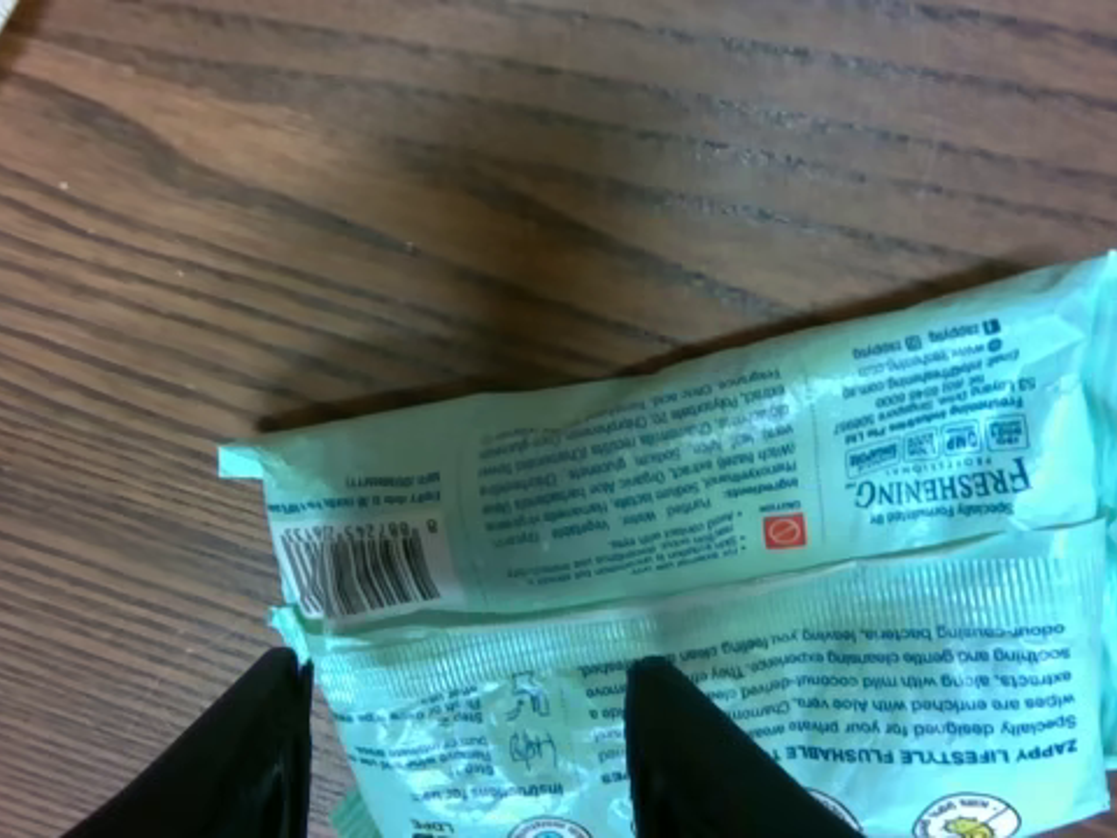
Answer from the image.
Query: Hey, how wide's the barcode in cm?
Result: 1.3
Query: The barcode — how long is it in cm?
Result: 2.0
